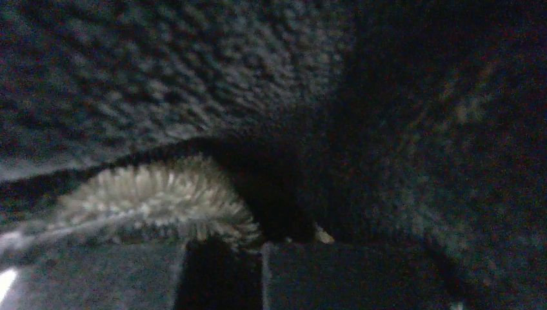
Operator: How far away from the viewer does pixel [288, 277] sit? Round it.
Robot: 0.03 meters from the camera.
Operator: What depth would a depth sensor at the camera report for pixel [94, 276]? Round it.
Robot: The depth is 0.03 meters.
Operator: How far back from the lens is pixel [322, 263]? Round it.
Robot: Close to 0.03 meters.
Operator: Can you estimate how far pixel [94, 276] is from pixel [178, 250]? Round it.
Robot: The distance is about 0.01 meters.
